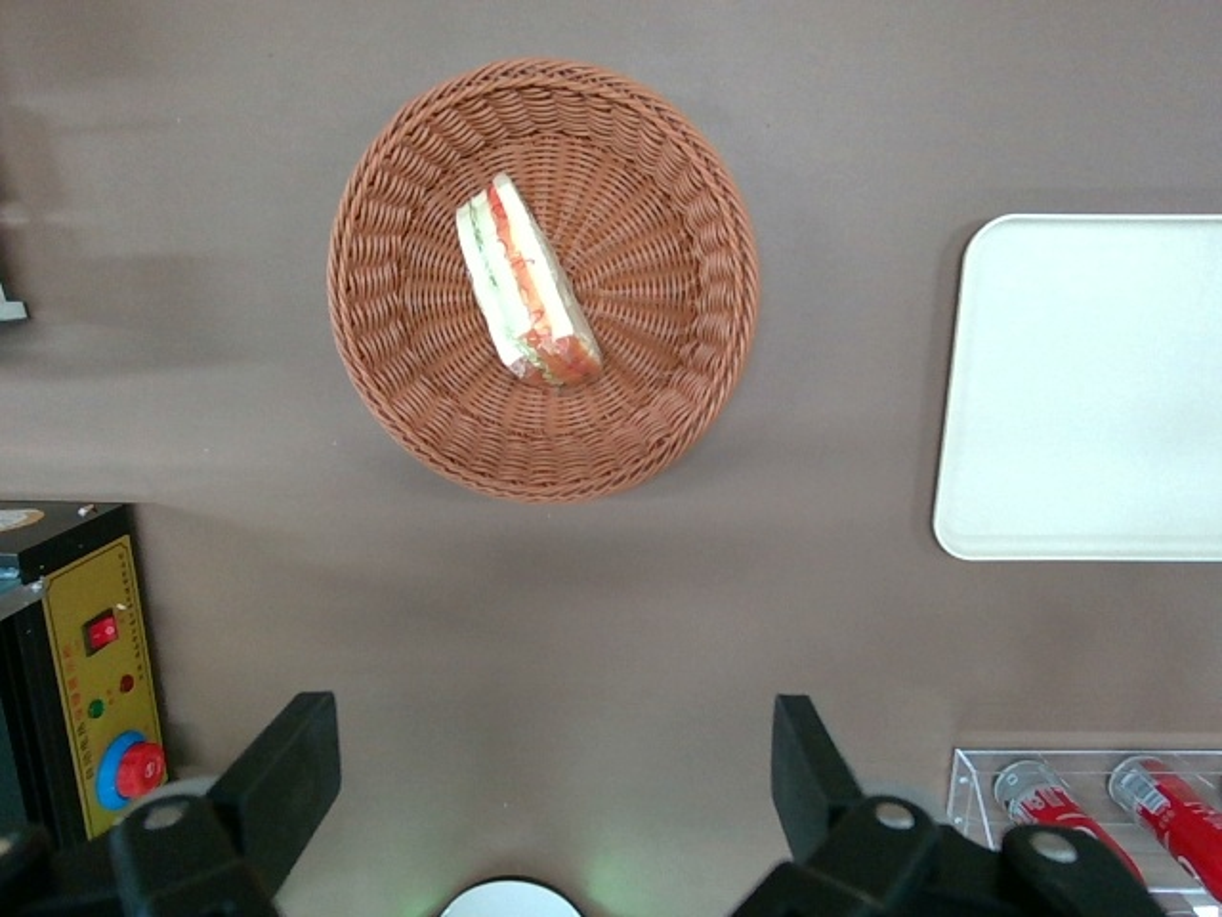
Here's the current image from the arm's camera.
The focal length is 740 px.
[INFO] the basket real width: 29.0 centimetres
